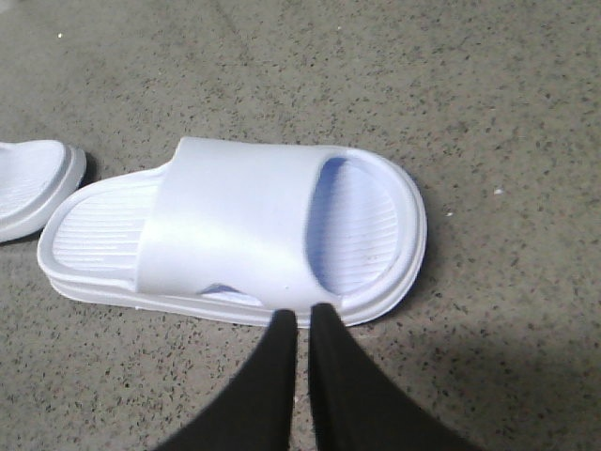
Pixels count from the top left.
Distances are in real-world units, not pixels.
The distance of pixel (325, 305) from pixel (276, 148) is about 0.137 m.
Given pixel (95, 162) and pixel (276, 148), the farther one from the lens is pixel (95, 162).
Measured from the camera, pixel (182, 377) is 0.237 m away.
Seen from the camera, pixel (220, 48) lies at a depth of 0.374 m.
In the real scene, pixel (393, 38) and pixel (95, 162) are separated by 0.242 m, point to point.
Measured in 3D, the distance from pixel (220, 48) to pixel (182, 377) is 0.258 m.
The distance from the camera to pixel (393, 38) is 0.301 m.
